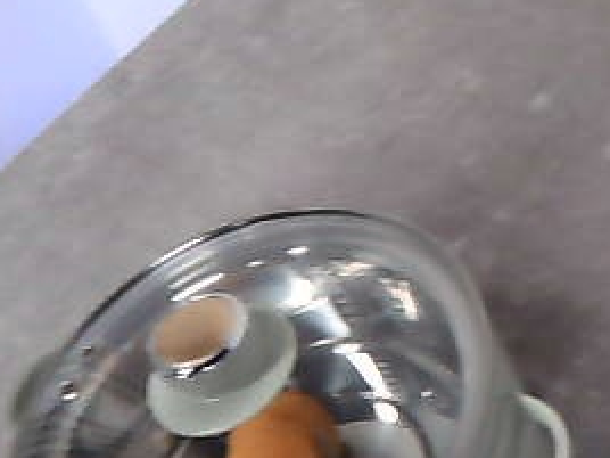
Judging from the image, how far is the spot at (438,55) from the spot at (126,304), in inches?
They're about 15.9 in apart.
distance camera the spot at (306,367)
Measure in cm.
Estimated at 59.6 cm.
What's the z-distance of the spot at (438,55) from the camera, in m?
The spot at (438,55) sits about 0.849 m away.
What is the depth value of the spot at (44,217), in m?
Around 0.886 m.
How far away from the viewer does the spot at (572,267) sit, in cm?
It's about 64.3 cm away.
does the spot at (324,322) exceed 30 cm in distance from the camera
yes
